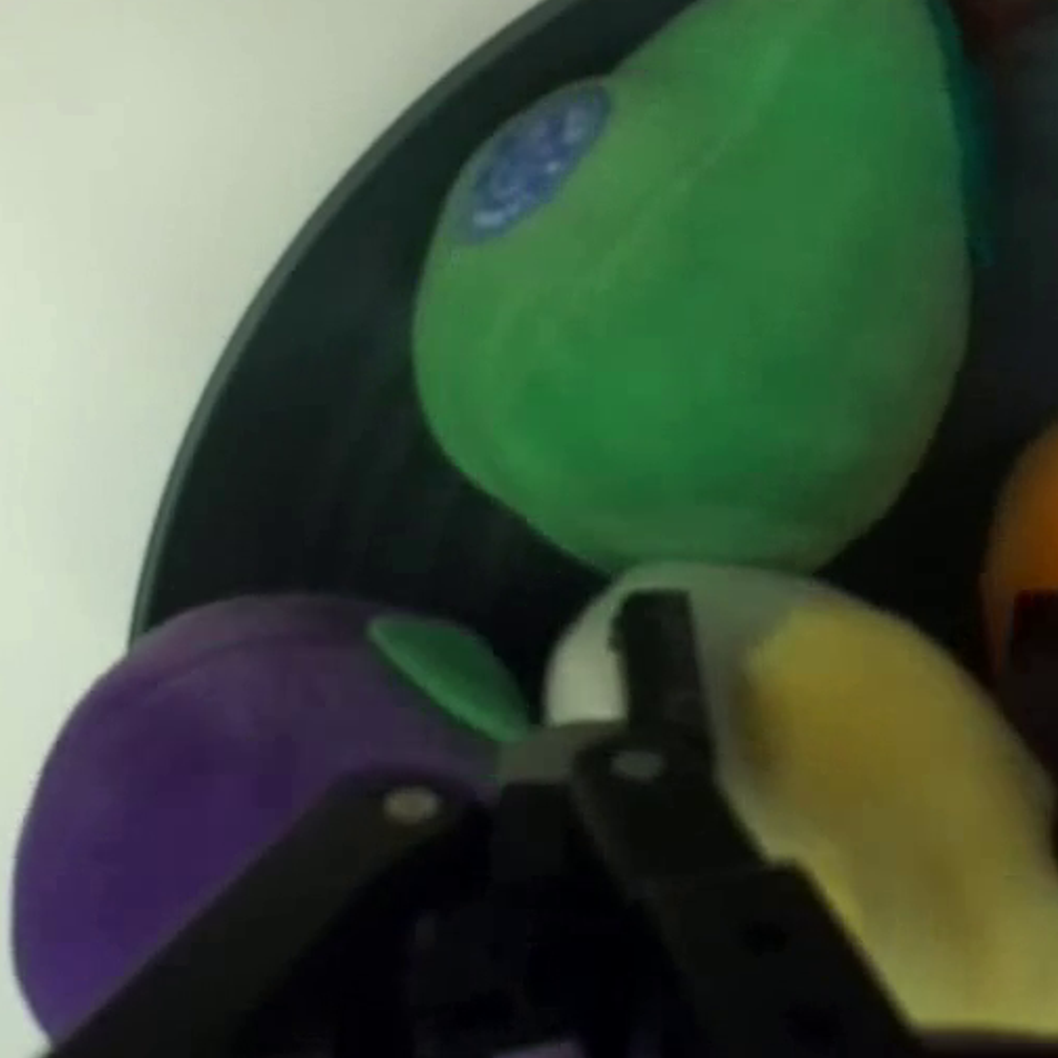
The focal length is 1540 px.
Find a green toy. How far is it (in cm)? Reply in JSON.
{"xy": [695, 282], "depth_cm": 16.3}
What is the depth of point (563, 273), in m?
0.168
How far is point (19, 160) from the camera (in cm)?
23.2
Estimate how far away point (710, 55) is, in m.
0.177
